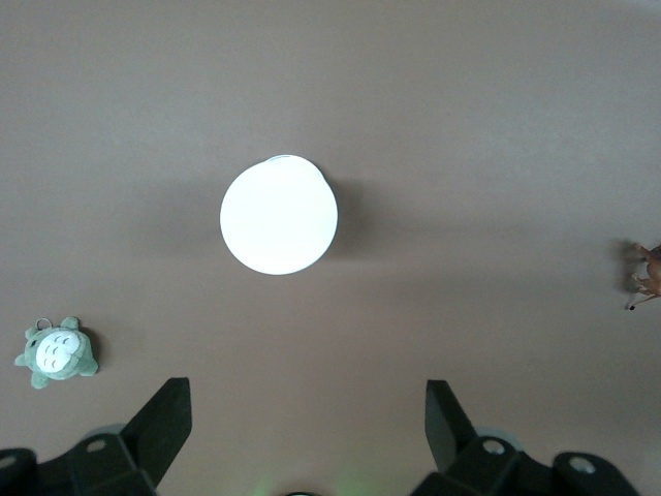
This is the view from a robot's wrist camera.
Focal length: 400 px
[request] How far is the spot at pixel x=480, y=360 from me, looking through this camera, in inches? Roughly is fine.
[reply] 26 inches.
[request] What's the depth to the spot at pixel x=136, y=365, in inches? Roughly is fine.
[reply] 26 inches.
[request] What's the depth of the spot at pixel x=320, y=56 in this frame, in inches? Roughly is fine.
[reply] 23 inches.
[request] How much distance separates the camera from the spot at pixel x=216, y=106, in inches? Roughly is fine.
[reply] 23 inches.
